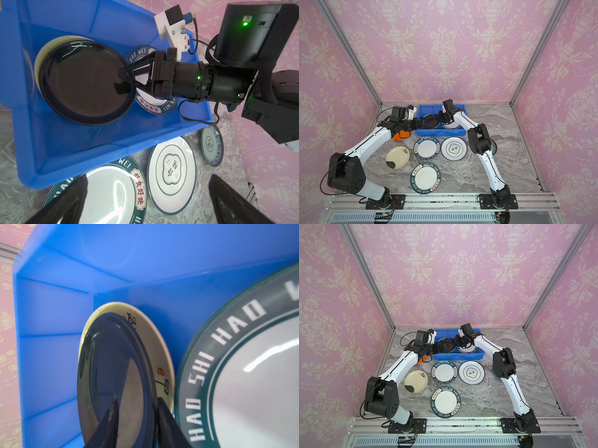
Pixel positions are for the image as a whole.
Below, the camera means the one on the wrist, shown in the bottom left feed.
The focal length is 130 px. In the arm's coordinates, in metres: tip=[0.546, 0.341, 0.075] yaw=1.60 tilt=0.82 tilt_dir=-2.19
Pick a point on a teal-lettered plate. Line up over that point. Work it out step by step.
Teal-lettered plate: at (247, 379)
Where the gripper would land: (157, 389)
Gap right in the image: about 0.064 m
Gap up in the image: about 0.022 m
Image right, in the arm's axes = (cos(yaw), sin(yaw)) = (cos(1.60), sin(1.60)) = (-0.029, 1.000)
Image up, in the arm's axes = (-sin(yaw), cos(yaw)) = (-1.000, -0.029)
Move = gap right * image right + gap up * image up = 0.064 * (-0.029, 1.000) + 0.022 * (-1.000, -0.029) = (-0.024, 0.063) m
Goal = tip + move = (0.546, 0.341) + (-0.024, 0.063) = (0.522, 0.404) m
Distance to move = sqrt((-0.024)^2 + 0.063^2) = 0.067 m
Lined up before moving (within 0.02 m)? 0.067 >= 0.02, so no
